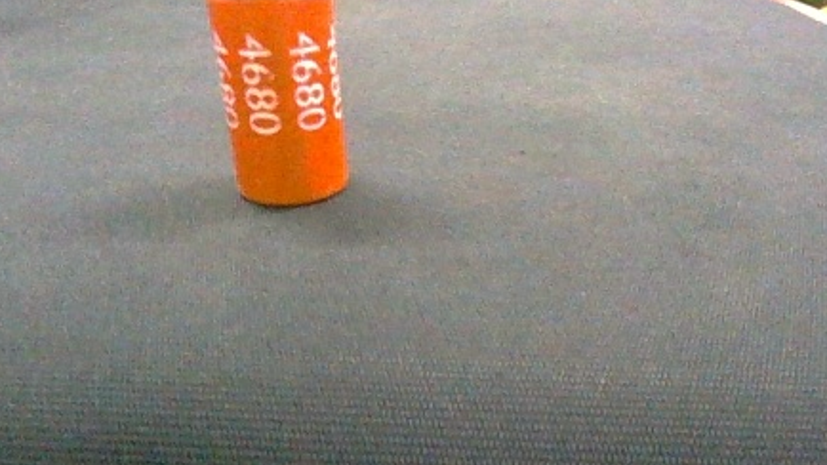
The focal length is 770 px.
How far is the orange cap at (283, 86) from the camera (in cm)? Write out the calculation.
Actual size ≈ 4.4 cm
Edges: (224, 93), (340, 81)
Size in the image = √((340 − 224)² + (93 − 81)²) = 117 px
Depth = focal length × actual size / size in the image = 770 × 4.4 / 117 = 29.0 cm
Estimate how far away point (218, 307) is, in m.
0.242
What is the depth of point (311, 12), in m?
0.280
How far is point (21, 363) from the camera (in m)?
0.219
